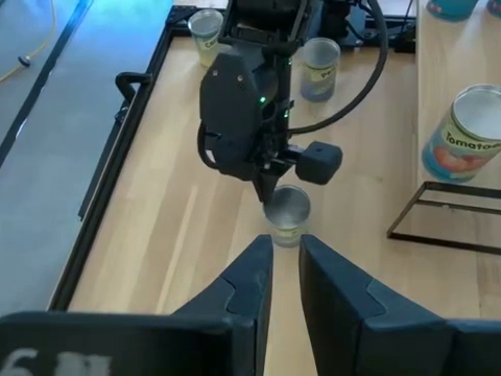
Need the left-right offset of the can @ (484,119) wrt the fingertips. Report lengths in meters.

right: 0.223 m

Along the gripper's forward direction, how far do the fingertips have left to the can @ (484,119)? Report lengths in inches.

9.7 in

